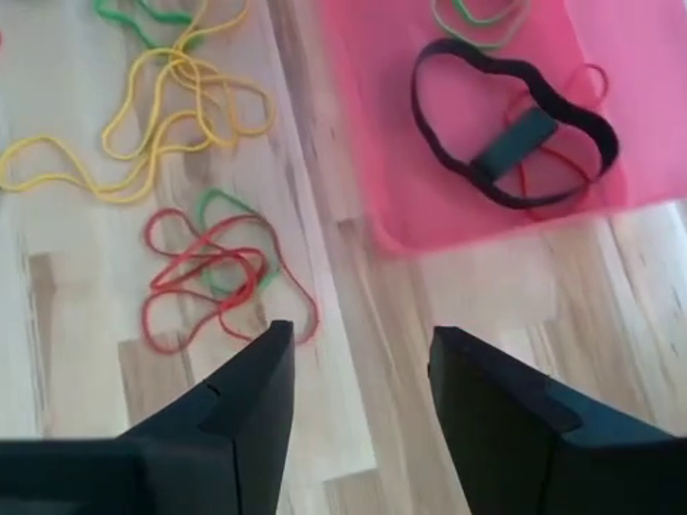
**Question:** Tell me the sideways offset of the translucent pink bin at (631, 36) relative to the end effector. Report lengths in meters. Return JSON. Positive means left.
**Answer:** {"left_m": -0.19}

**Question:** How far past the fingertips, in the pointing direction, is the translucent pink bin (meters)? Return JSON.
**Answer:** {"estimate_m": 0.24}

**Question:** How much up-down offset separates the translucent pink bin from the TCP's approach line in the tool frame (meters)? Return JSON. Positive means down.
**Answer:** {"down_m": -0.09}

